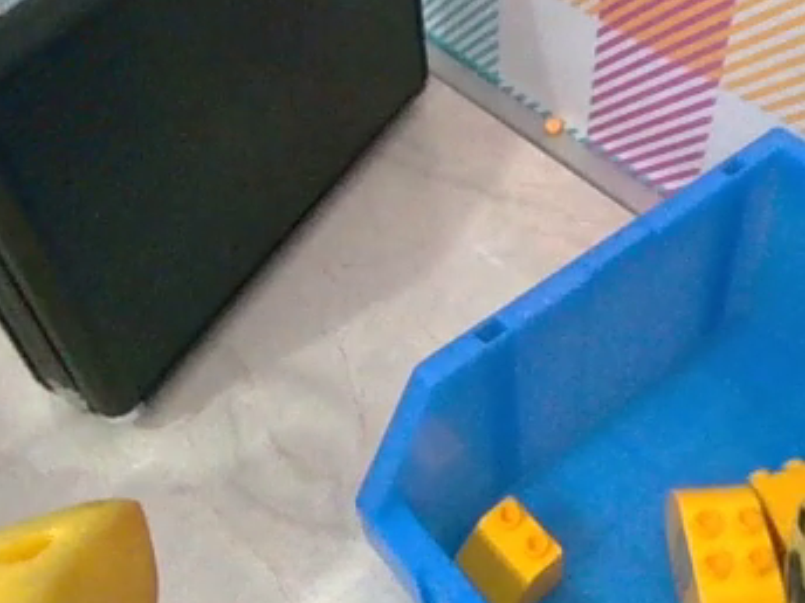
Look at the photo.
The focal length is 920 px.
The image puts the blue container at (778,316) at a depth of 17.5 in.
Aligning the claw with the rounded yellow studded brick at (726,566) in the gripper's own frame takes 3.9 in to the right and 7.9 in down.
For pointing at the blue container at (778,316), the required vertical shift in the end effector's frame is down.
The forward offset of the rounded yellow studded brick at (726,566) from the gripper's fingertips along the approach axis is 7.0 in.
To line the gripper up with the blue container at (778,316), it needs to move 6.0 in to the right.
